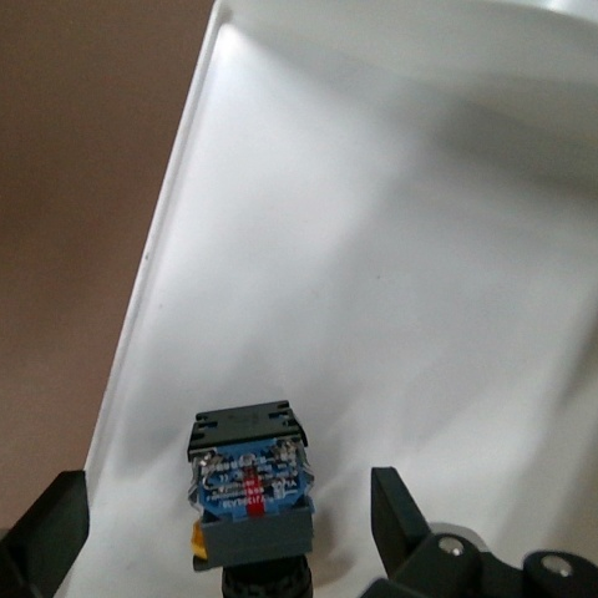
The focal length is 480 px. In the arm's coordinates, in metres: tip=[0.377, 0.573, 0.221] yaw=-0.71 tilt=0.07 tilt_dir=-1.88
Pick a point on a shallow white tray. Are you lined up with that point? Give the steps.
Shallow white tray: at (395, 249)
Spot straight below the gripper: (229, 476)
Error right in the image: about 0.061 m
Error up in the image: about 0.075 m
Image right, in the arm's axes = (cos(yaw), sin(yaw)) = (cos(-0.71), sin(-0.71)) = (0.758, -0.652)
Image up, in the arm's axes = (-sin(yaw), cos(yaw)) = (0.652, 0.758)
Move = error right * image right + error up * image up = 0.061 * (0.758, -0.652) + 0.075 * (0.652, 0.758) = (0.095, 0.017) m
Goal = tip + move = (0.377, 0.573) + (0.095, 0.017) = (0.472, 0.590) m
Length of the move = sqrt(0.095^2 + 0.017^2) = 0.097 m
Lined up (within 0.02 m)? 0.097 >= 0.02, so no
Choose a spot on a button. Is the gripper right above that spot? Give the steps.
Button: at (247, 485)
Spot straight below the gripper: (229, 476)
Error right in the image: about 0.007 m
Error up in the image: about 0.004 m
Image right, in the arm's axes = (cos(yaw), sin(yaw)) = (cos(-0.71), sin(-0.71)) = (0.758, -0.652)
Image up, in the arm's axes = (-sin(yaw), cos(yaw)) = (0.652, 0.758)
Move = error right * image right + error up * image up = 0.007 * (0.758, -0.652) + 0.004 * (0.652, 0.758) = (0.008, -0.002) m
Goal = tip + move = (0.377, 0.573) + (0.008, -0.002) = (0.385, 0.571) m
Length of the move = sqrt(0.008^2 + (-0.002)^2) = 0.008 m
Lined up (within 0.02 m)? 0.008 < 0.02, so yes
